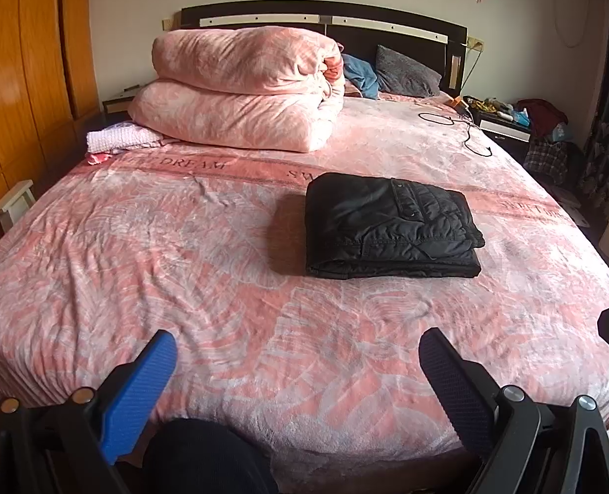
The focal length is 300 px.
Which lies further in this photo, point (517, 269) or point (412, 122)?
point (412, 122)

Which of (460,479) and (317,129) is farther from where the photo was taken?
(317,129)

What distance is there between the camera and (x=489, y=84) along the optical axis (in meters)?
1.729

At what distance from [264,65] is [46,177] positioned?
70.87 inches

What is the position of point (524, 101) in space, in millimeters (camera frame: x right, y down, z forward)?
(1728, -1121, 1692)

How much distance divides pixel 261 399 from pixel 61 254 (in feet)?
1.643

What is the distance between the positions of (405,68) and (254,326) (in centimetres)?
180.2

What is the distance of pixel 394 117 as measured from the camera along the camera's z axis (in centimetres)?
123.1

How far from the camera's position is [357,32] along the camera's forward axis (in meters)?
1.574

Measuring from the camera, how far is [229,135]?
0.819m

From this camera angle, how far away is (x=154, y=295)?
431 millimetres

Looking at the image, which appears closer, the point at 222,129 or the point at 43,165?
the point at 222,129

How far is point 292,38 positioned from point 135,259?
71.7 centimetres

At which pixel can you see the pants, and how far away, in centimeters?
(389, 227), 46.8 centimeters

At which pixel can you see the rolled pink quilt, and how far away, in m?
(242, 101), 0.795 m

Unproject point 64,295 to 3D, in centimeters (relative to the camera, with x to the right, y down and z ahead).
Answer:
(-41.7, 8.6, 40.1)

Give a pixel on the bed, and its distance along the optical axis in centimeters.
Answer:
(65, 282), 42.3 centimeters

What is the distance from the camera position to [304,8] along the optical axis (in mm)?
1506

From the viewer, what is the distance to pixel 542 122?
5.114ft

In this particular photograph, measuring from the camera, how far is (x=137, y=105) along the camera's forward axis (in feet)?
2.669
